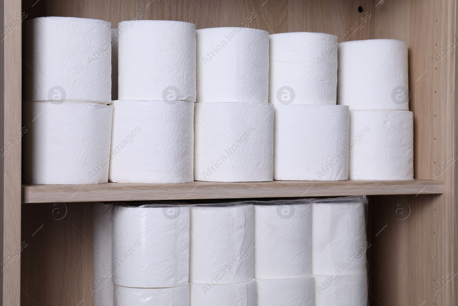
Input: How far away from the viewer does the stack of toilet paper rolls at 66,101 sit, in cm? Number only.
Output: 80.9
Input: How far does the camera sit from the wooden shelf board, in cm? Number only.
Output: 83.3
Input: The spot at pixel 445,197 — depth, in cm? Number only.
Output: 89.8
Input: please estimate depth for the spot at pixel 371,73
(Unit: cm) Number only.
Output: 93.1
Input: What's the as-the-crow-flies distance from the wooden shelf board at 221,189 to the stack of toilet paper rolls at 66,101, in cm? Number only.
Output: 22.0
